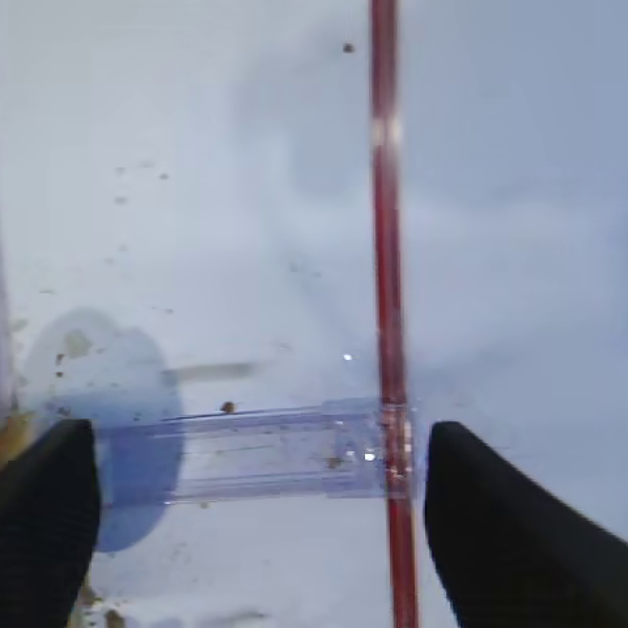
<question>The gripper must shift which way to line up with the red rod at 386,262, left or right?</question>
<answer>right</answer>
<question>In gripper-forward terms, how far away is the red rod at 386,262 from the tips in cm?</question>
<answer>14.6</answer>
